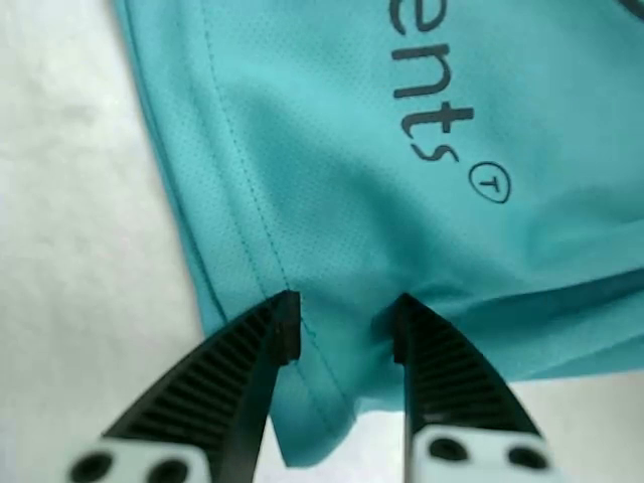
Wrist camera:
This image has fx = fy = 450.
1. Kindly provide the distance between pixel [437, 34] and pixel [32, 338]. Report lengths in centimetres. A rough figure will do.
16 cm
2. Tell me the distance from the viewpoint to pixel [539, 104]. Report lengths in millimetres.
141 mm
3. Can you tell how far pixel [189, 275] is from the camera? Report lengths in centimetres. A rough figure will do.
15 cm
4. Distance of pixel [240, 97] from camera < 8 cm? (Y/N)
N
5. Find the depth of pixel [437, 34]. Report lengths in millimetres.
139 mm
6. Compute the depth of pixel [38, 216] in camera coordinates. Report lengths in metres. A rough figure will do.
0.14 m
